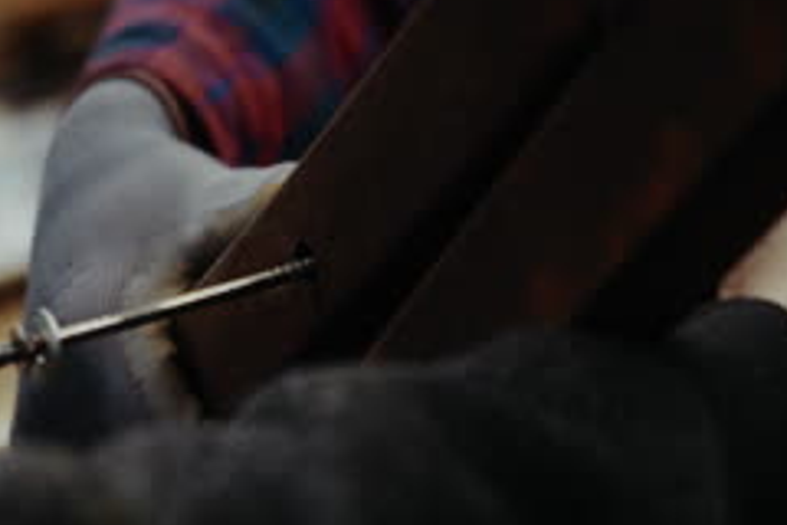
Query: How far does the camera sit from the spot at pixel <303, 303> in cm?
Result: 45.8cm
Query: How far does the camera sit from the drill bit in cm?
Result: 43.6cm
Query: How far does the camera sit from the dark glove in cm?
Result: 52.3cm
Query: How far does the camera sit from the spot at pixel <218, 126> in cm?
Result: 63.5cm
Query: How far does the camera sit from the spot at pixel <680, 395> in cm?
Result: 38.1cm
